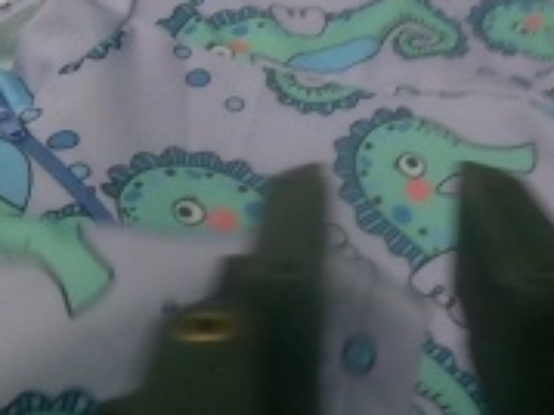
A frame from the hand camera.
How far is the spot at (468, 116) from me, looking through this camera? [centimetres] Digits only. 21.8
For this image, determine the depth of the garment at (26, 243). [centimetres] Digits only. 16.8
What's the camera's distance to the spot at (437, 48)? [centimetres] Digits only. 24.9
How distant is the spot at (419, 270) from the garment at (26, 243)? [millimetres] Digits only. 104
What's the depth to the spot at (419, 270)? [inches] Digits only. 7.5
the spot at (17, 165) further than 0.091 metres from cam yes
